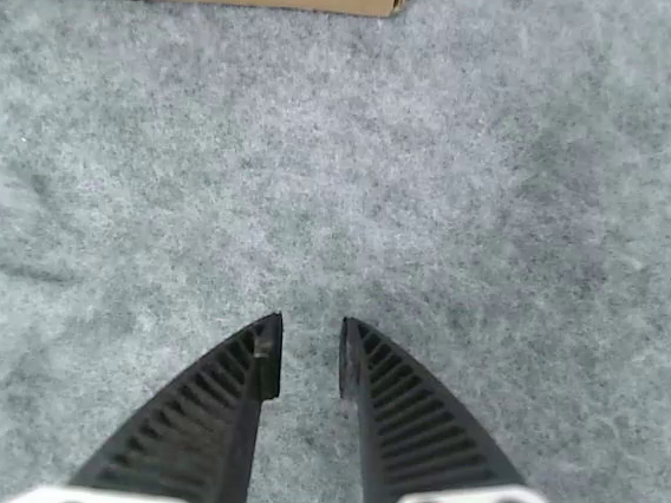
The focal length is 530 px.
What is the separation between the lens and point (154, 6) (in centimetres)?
16.5

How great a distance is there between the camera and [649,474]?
5.66 inches

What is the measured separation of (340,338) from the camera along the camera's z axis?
14.2 cm

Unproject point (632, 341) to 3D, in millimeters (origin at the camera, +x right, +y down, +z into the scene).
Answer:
(83, 25, 149)

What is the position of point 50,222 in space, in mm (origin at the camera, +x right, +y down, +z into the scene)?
(-81, -8, 152)

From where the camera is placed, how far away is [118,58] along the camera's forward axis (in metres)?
0.16

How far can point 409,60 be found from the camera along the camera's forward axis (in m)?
0.16

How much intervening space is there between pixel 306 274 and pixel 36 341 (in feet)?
0.25

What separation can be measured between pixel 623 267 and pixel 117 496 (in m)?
0.14

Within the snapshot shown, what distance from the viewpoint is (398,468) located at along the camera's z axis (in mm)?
89

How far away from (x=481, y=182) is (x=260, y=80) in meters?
0.07

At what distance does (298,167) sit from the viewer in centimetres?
15.7

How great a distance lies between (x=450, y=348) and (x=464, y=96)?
0.249 ft

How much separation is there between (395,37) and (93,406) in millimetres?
137

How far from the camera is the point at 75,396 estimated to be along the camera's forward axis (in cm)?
14.4

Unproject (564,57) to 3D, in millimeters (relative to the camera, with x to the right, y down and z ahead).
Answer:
(70, -60, 164)

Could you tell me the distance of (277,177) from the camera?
156 mm

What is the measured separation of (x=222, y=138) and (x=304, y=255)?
4.3 centimetres
